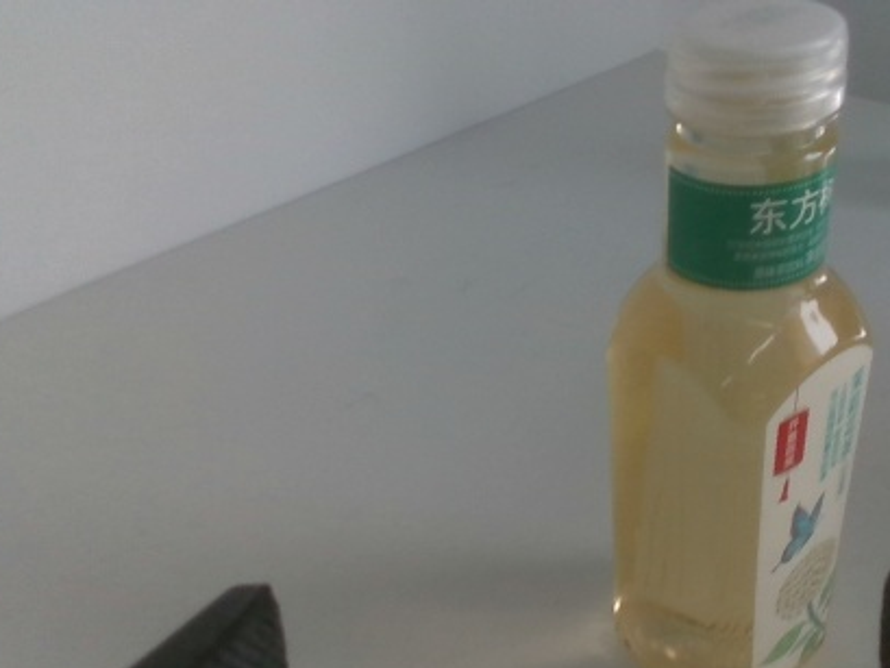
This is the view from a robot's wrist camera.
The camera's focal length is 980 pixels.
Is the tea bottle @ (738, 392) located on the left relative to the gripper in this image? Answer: No.
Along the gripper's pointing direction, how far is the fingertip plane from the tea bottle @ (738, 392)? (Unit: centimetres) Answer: 11.6
